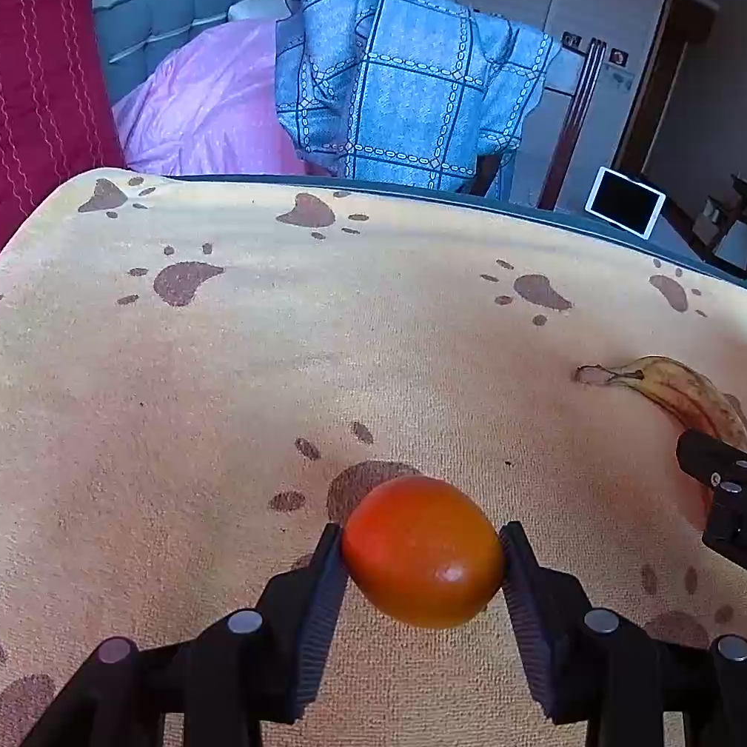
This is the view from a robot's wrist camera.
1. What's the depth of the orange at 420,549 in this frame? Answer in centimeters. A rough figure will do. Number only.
10
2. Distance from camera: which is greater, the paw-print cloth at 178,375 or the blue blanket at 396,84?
blue blanket
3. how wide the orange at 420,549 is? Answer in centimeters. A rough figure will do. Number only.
4
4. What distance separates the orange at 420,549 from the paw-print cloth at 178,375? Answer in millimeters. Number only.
151
